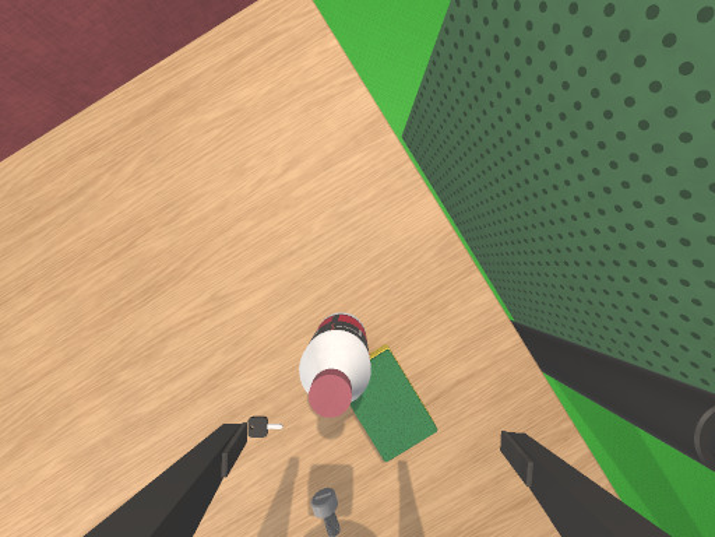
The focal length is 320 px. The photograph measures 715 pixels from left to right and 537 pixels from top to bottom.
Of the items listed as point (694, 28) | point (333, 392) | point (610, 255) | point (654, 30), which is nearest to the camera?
point (333, 392)

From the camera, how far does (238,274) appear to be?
1.300 ft

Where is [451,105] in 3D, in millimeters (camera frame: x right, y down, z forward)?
(254, -439, 857)

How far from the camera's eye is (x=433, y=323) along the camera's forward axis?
0.399m

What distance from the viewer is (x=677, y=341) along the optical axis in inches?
24.03

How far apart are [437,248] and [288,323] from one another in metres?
0.209

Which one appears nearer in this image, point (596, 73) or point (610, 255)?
point (596, 73)

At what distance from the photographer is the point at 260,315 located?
39.7cm

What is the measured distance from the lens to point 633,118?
0.453 m

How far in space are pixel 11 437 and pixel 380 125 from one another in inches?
23.74

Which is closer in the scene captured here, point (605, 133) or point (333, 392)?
point (333, 392)

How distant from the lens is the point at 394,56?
4.373 feet

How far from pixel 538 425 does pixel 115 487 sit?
0.538 metres

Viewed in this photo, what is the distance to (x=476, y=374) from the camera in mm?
400

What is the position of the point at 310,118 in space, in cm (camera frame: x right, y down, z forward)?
(-5.8, -18.6, 39.4)

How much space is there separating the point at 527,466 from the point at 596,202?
660 millimetres

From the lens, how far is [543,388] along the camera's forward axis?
0.401 metres

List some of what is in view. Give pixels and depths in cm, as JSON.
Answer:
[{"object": "sponge", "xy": [391, 407], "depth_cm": 37.0}, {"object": "bottle", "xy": [335, 358], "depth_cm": 24.8}, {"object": "bolt", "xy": [326, 509], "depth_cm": 37.1}, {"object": "key", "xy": [260, 427], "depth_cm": 39.5}]
